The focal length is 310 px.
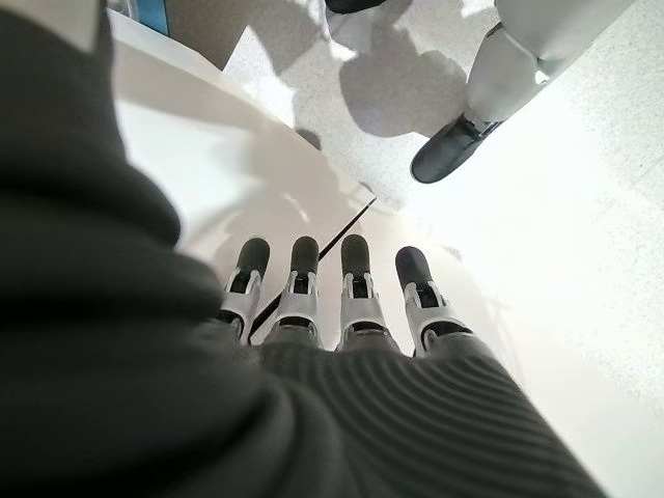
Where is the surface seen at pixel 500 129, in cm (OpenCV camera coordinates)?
(31.3, -19.6, 49.8)

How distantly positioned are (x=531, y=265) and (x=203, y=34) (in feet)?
2.386

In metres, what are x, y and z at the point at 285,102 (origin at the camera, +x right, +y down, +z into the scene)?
(-0.037, -0.278, 0.581)

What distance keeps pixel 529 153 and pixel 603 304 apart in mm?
286

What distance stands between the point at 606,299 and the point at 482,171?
0.297m

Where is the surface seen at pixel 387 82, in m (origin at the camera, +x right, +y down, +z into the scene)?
(0.139, -0.286, 0.526)

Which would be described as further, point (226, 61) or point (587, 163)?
point (226, 61)

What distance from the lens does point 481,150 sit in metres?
0.514

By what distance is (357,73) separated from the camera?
1.756ft

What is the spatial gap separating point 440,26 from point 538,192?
30.8cm

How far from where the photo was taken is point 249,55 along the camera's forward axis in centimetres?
57.7

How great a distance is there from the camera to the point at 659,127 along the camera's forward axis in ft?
1.411

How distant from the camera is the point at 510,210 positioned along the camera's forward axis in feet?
1.713

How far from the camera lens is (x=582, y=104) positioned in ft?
1.496

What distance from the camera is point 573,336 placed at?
543 mm

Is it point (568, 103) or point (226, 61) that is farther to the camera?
point (226, 61)

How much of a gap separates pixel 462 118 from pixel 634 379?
1.786ft

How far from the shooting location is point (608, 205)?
477 mm

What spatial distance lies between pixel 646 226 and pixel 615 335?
7.50 inches

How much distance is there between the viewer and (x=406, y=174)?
555mm
